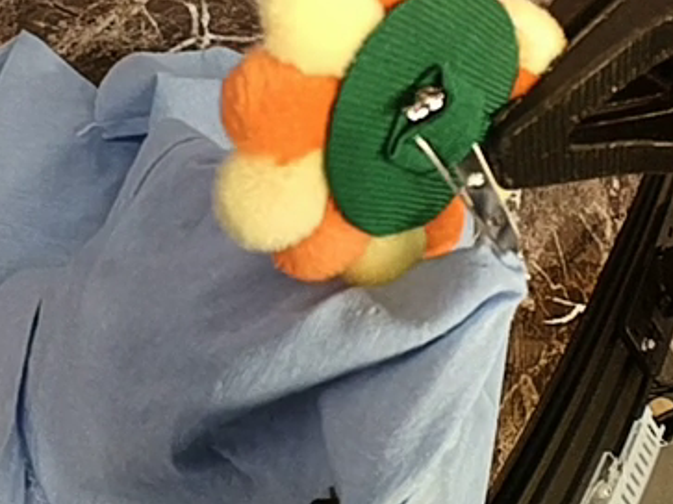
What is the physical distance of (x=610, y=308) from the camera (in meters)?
0.509

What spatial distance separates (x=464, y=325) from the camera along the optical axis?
107 millimetres

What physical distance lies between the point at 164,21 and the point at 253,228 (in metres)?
0.298

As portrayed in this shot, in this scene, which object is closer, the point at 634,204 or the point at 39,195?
the point at 39,195

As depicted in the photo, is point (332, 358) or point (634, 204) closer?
point (332, 358)

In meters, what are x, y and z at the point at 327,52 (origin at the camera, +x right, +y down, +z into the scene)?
(-0.001, -0.025, 0.078)

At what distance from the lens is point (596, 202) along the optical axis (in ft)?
1.763

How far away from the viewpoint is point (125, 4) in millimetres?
328

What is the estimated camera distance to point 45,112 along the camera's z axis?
272 millimetres

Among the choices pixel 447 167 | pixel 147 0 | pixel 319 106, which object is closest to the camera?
pixel 319 106

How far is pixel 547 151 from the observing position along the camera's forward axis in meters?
0.114

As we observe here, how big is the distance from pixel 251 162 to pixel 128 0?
297 millimetres

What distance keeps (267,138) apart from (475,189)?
0.045 meters

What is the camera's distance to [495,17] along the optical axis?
9.4 cm

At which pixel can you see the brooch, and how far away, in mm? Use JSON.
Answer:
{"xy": [382, 106], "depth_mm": 87}

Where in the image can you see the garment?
[199,401]

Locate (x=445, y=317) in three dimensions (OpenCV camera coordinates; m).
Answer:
(0.018, 0.011, 0.105)

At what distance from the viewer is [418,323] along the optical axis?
106mm
